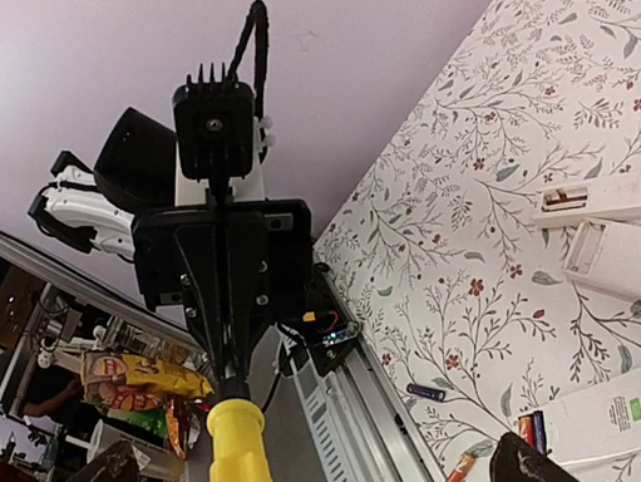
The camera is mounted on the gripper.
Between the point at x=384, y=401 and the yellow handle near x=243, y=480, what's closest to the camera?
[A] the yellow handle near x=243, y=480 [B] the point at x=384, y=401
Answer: A
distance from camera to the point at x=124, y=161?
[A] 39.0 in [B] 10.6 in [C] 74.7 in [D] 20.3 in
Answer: B
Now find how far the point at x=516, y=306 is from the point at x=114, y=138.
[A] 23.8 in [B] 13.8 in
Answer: B
